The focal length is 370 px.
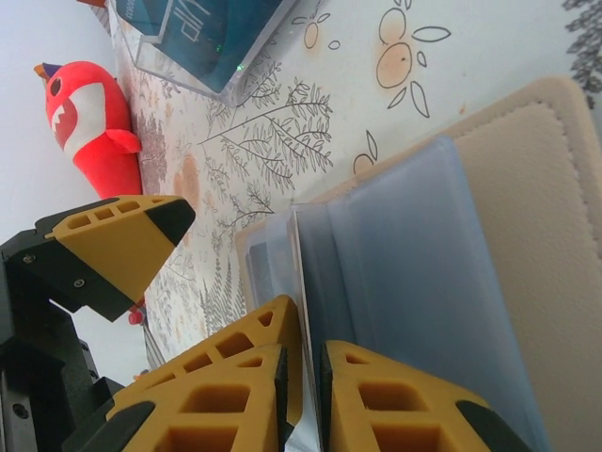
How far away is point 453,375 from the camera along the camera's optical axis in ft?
0.29

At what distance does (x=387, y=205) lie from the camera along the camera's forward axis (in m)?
0.10

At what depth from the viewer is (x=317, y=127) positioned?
13.1 centimetres

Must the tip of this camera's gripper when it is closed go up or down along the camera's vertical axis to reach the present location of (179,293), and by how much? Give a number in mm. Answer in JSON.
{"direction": "down", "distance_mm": 35}

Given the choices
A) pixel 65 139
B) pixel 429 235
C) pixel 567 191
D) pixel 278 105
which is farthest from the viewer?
pixel 65 139

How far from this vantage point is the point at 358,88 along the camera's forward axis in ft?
0.36

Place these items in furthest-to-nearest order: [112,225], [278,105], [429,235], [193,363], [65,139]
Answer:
1. [65,139]
2. [112,225]
3. [278,105]
4. [193,363]
5. [429,235]

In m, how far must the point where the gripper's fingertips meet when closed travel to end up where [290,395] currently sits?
0.03

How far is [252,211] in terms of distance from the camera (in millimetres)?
190

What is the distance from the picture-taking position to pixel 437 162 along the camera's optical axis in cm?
8.6

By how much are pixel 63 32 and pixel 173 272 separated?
491 mm

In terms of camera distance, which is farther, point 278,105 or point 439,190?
point 278,105

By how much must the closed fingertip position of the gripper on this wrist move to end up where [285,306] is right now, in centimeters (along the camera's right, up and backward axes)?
(-0.6, 0.6, -3.3)

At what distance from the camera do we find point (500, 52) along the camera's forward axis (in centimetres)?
7.4

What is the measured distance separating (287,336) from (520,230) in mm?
77

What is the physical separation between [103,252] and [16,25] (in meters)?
0.60

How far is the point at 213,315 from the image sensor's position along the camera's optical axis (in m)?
0.28

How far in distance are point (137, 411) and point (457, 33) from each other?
0.10 m

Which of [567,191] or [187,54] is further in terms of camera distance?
[187,54]

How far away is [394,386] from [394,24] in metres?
0.09

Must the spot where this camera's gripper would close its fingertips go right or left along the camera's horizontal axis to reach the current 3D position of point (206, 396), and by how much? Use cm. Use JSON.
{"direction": "left", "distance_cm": 1.9}

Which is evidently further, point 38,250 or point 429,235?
point 38,250

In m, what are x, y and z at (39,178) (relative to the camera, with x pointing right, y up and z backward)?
(-0.428, 0.076, -0.597)

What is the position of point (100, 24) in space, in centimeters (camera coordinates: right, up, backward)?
(-34.3, 34.1, -62.3)

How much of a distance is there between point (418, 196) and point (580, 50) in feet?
0.14

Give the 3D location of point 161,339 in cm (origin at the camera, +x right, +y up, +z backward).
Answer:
(-19.8, -16.0, -51.8)

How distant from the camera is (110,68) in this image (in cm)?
63.7
